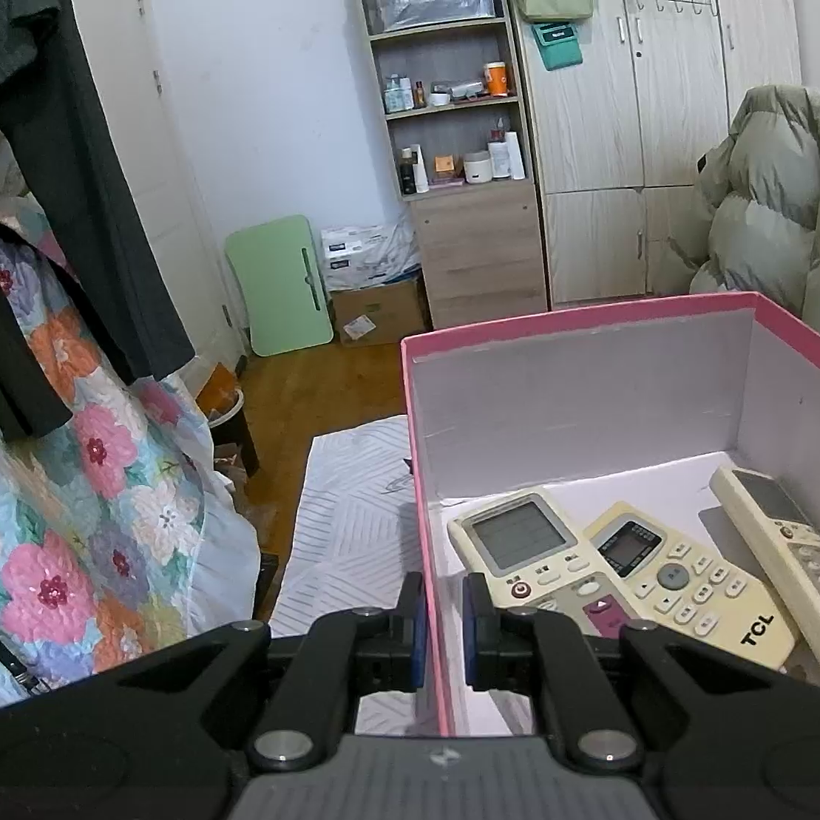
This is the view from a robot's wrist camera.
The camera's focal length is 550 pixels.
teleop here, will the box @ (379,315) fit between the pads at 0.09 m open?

no

